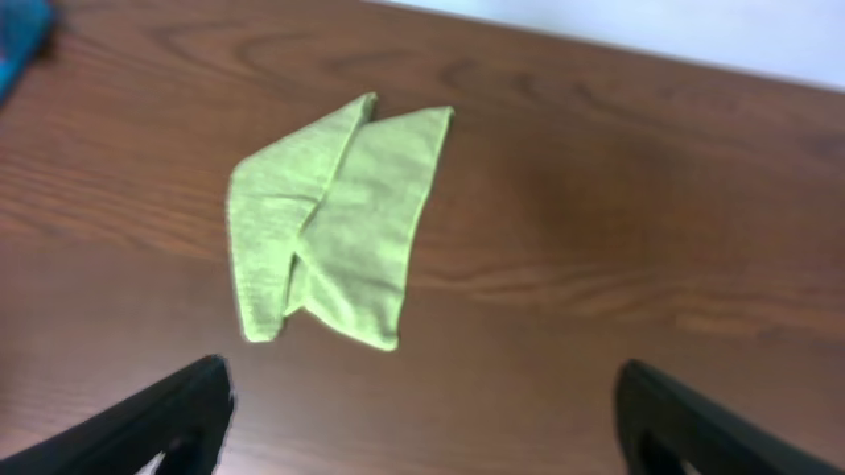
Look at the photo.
the cloth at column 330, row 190 left or right of hand:
left
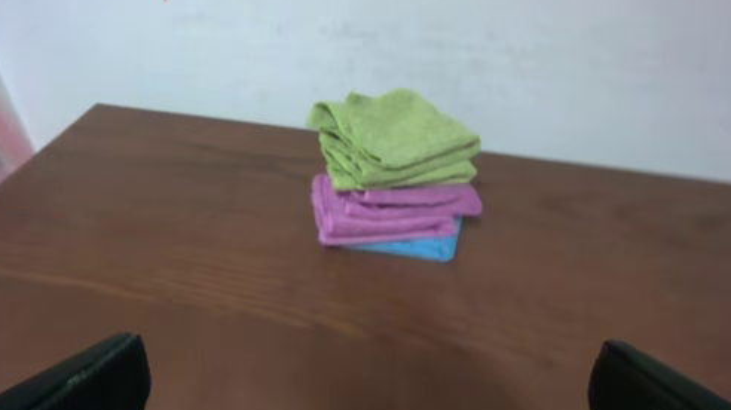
the cloth at column 394, row 144 left or right of hand:
right
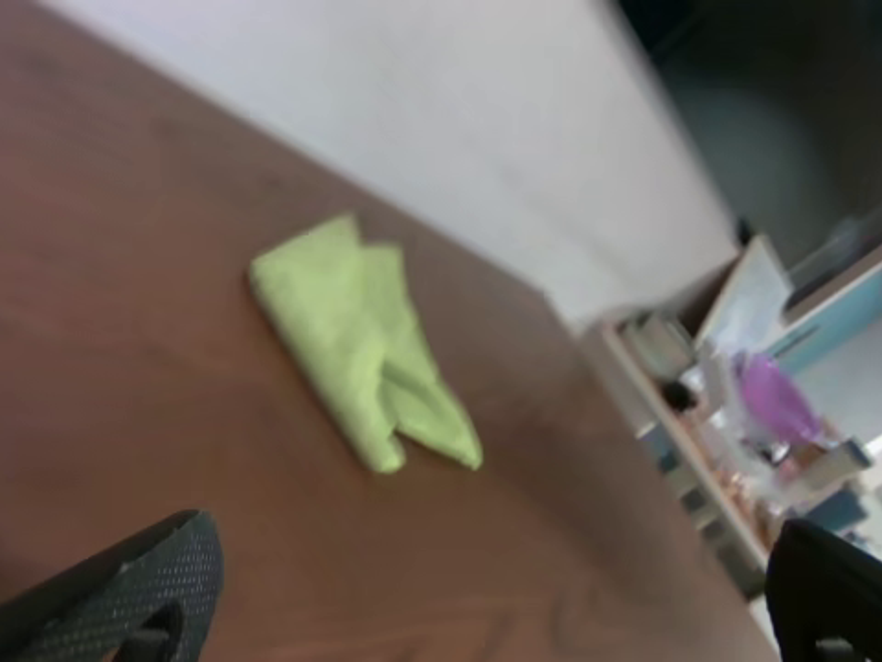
the cloth at column 327, row 282 left or right of hand:
left
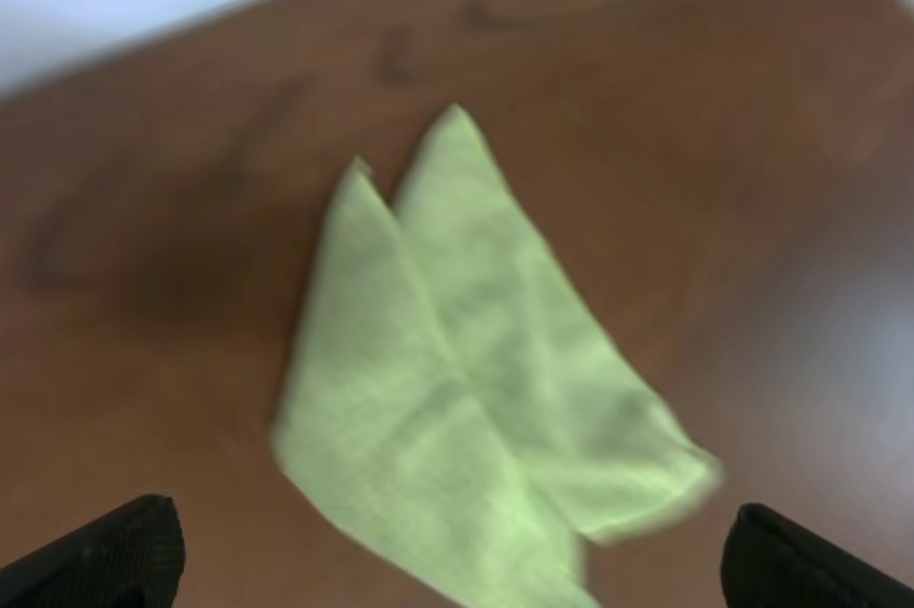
the cloth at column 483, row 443 left or right of hand:
right
